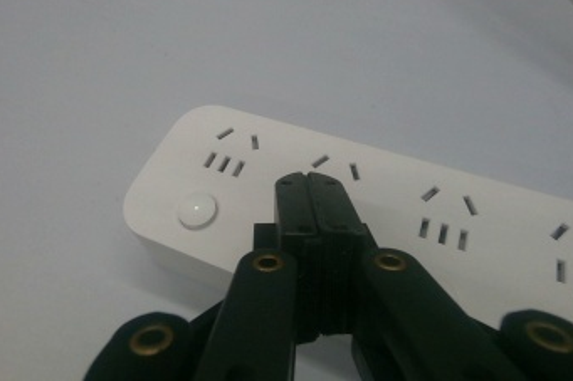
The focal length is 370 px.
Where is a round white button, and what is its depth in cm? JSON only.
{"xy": [195, 210], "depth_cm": 13.5}
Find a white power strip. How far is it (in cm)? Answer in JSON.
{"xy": [378, 205], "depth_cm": 13.4}
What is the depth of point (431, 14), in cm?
24.0
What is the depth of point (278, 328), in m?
0.055
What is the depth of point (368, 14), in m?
0.243
